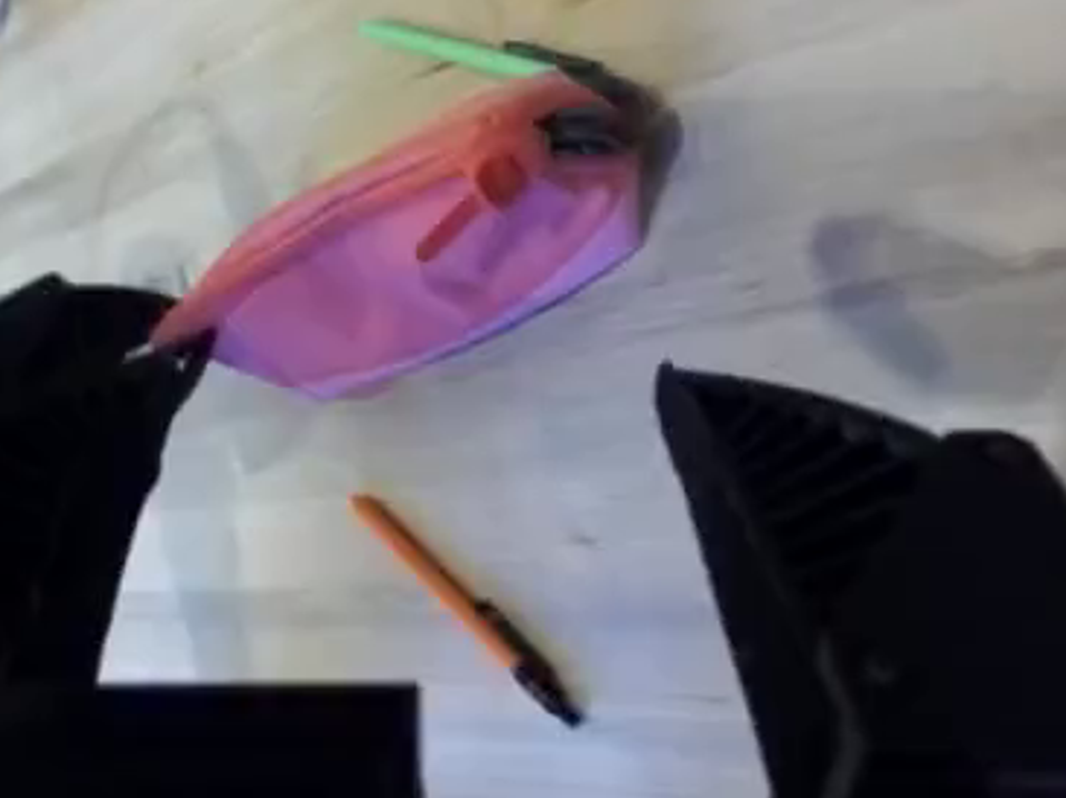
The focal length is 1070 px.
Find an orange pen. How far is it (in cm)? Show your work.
Pixel: (493, 630)
Opposite edges: (366, 496), (579, 720)
Apparent size = sqrt((579 - 366)^2 + (720 - 496)^2) = 309 px
Actual size ≈ 13.9 cm
Depth = focal length * actual size / apparent size = 1070 * 13.9 / 309 = 48.1 cm
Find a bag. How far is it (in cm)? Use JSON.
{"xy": [441, 243], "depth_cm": 34.9}
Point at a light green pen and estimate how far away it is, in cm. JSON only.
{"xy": [461, 53], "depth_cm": 45.3}
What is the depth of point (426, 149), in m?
0.37
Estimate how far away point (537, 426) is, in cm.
45.2
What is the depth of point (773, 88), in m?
0.37
